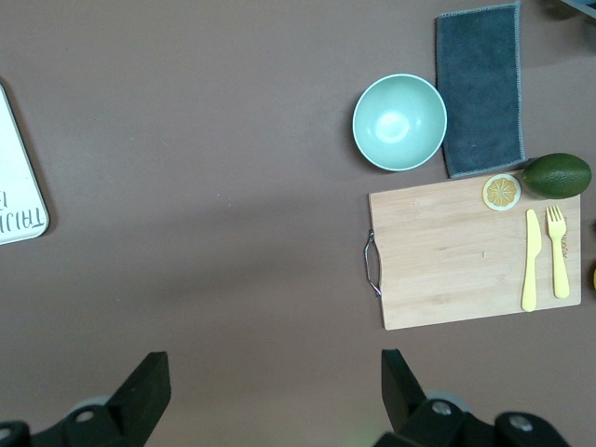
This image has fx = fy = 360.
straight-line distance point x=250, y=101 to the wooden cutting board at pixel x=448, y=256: 40 centimeters
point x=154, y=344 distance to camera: 64 centimeters
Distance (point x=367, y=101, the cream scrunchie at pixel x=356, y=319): no cream scrunchie in this image
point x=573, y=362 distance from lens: 62 centimeters
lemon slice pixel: x=501, y=192
